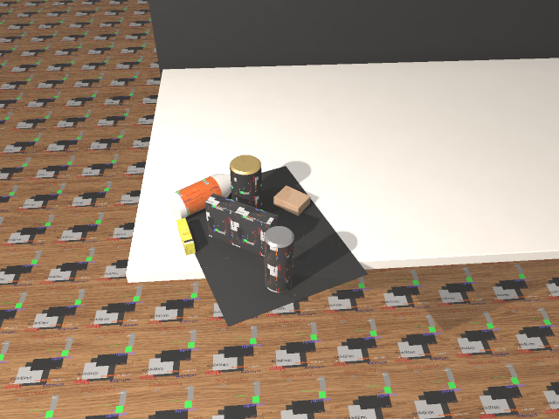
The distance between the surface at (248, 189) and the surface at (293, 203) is 0.11 m.
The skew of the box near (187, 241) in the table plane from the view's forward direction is 21 degrees.
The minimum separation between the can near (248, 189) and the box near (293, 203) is 0.03 m.
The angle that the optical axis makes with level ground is 43 degrees.
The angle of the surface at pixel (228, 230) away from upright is 0 degrees.
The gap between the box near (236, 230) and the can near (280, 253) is 0.04 m.
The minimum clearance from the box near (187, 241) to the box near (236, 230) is 0.04 m.
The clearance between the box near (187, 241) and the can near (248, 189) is 0.11 m.
